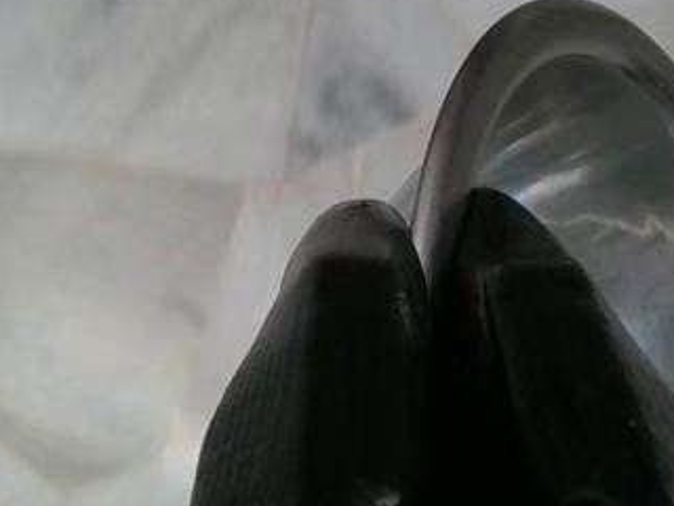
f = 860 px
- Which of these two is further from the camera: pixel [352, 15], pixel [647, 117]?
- pixel [352, 15]
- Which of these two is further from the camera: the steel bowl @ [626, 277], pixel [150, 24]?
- pixel [150, 24]
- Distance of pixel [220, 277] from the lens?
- 716 mm
